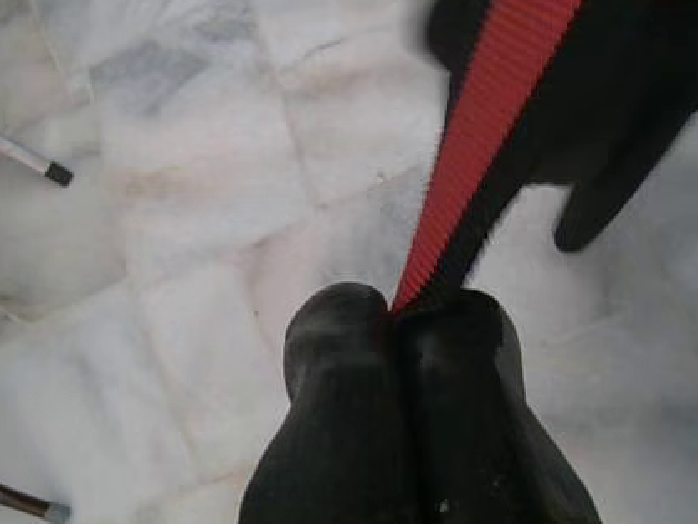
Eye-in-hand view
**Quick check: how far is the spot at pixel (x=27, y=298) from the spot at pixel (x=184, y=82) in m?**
0.350

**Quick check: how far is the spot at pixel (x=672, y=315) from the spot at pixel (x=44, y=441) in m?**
0.736

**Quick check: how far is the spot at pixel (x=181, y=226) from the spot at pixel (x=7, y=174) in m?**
0.296

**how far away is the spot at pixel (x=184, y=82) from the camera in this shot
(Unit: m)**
0.884

